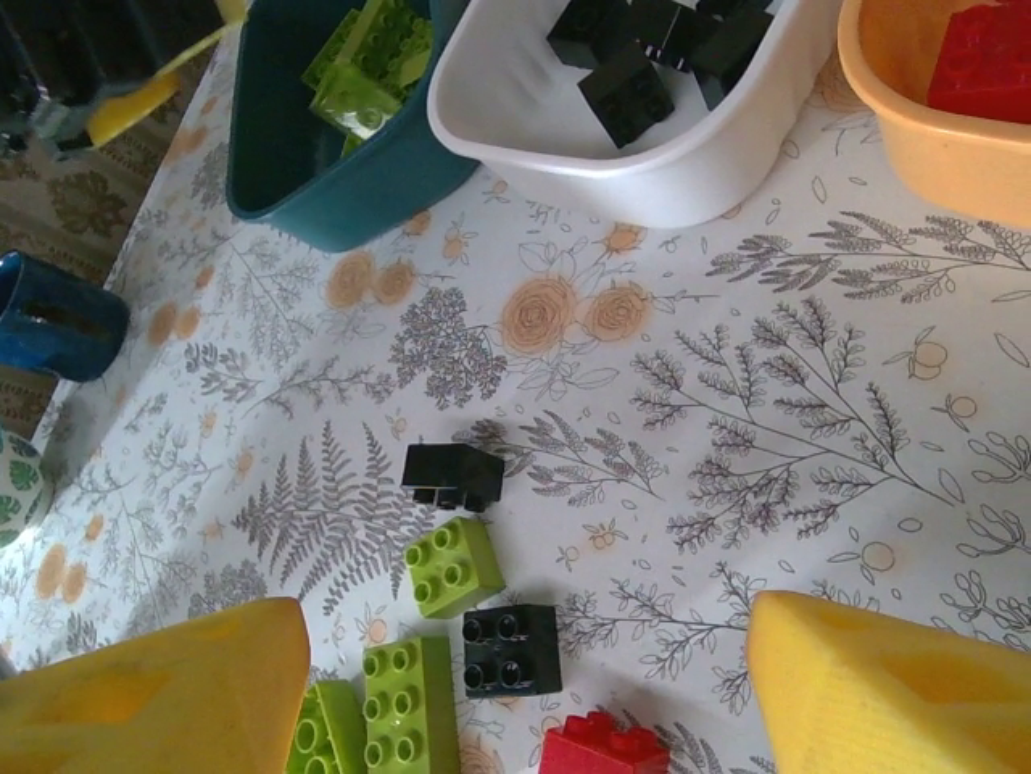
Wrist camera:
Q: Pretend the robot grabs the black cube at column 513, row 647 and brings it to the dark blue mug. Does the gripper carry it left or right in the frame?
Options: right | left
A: left
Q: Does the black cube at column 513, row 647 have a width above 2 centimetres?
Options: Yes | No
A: Yes
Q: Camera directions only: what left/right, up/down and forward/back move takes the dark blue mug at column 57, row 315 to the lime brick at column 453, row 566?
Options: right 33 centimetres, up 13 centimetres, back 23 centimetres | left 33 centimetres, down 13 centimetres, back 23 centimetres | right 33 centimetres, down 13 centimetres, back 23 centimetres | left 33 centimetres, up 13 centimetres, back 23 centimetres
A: right 33 centimetres, down 13 centimetres, back 23 centimetres
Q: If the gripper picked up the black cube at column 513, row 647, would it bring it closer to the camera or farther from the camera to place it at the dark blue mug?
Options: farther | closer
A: farther
